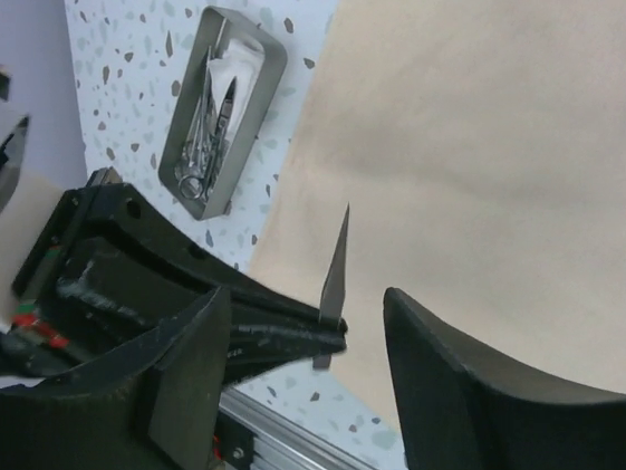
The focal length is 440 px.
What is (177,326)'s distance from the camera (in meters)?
0.105

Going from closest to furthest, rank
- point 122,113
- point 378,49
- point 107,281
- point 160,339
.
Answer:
point 160,339 < point 107,281 < point 378,49 < point 122,113

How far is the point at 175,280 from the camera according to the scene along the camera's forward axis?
7.02 inches

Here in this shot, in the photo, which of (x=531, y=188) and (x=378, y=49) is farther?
(x=378, y=49)

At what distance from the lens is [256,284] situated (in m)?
0.195

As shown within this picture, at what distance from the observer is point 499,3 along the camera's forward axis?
11.05 inches

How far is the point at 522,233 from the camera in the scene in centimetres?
30.5

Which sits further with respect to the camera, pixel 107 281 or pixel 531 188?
pixel 531 188

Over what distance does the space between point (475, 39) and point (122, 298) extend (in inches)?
10.71

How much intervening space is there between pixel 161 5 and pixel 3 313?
42.8 centimetres

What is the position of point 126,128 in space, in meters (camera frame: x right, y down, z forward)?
(-0.238, -0.135, 0.559)

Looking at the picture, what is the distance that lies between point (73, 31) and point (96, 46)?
0.057 metres

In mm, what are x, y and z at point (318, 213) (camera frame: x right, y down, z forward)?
(5, -19, 405)

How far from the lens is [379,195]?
364mm

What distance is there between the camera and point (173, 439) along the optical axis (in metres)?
0.086

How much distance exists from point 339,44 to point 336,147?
0.082 m

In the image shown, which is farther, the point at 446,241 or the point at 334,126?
the point at 334,126

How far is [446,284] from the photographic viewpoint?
1.141 ft

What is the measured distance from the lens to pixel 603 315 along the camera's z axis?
0.288 m

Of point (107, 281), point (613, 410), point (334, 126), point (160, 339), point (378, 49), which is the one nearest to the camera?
point (613, 410)

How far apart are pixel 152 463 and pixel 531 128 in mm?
293

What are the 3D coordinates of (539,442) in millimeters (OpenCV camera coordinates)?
(27, 25, 52)

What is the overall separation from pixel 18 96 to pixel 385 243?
549 mm
